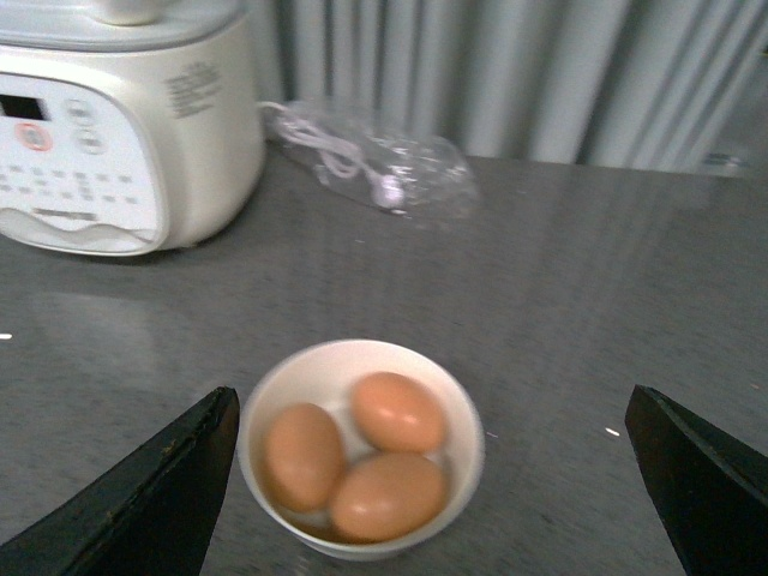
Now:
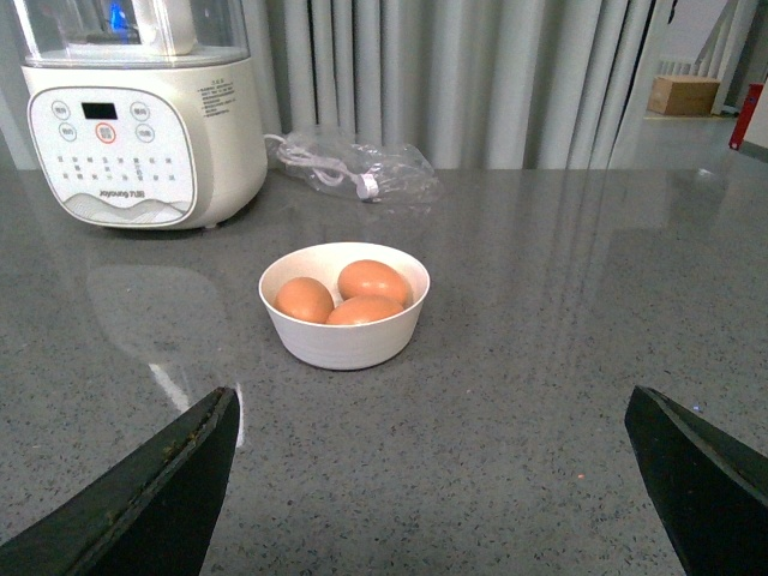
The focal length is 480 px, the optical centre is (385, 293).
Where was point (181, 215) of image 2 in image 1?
[147, 244]
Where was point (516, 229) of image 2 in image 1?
[572, 275]
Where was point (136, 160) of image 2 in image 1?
[80, 175]
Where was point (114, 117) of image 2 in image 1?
[44, 117]
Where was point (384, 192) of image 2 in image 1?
[408, 203]
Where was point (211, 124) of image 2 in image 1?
[185, 127]
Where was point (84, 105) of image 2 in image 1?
[1, 97]
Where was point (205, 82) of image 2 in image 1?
[175, 69]
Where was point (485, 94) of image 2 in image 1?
[543, 66]
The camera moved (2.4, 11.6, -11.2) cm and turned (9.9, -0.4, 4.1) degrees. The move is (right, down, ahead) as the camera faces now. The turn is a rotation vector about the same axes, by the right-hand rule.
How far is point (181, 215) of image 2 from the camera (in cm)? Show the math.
In image 1: (147, 244)
Lens distortion: small
Corrected for the turn = (147, 244) rotated by (-9.9, 0.4, -4.1) degrees = (151, 344)
Parallax in y = 344 - 215 = 129 px
Pixels from centre = 344 - 293 = 51 px
Depth = (focal length · move down - pixels from centre · move ahead) / parallax = (480 · 11.6 - 51 · (-11.2)) / 129 = (5568 - (-571.2)) / 129 = 6139.2 / 129 = 47.6 cm
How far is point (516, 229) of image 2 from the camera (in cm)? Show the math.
In image 1: (572, 275)
Lens distortion: small
Corrected for the turn = (572, 275) rotated by (-9.9, 0.4, -4.1) degrees = (578, 345)
Parallax in y = 345 - 229 = 116 px
Pixels from centre = 345 - 293 = 52 px
Depth = (focal length · move down - pixels from centre · move ahead) / parallax = (480 · 11.6 - 52 · (-11.2)) / 116 = (5568 - (-582.4)) / 116 = 6150.4 / 116 = 53.0 cm
